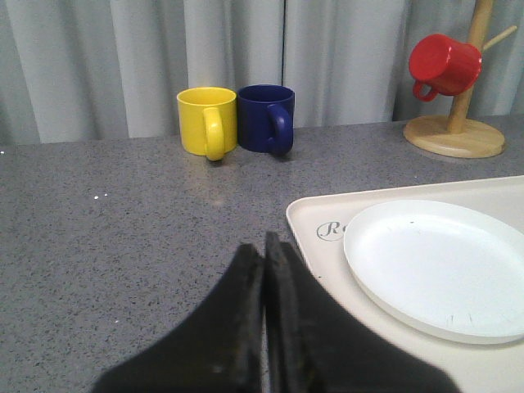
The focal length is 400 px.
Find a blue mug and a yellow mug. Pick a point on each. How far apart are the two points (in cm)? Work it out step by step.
Blue mug: pixel (264, 106), depth ≈ 57.1 cm
Yellow mug: pixel (206, 108), depth ≈ 56.3 cm
Gap across the image ≈ 8.2 cm
Depth gap = 57.1 - 56.3 = 0.8 cm
Straight-line distance = sqrt(gap across the image^2 + depth gap^2) = sqrt(8.2^2 + 0.8^2) = 8.2 cm
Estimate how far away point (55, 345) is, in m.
0.312
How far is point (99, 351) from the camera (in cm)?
30.7
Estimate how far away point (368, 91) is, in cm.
68.6
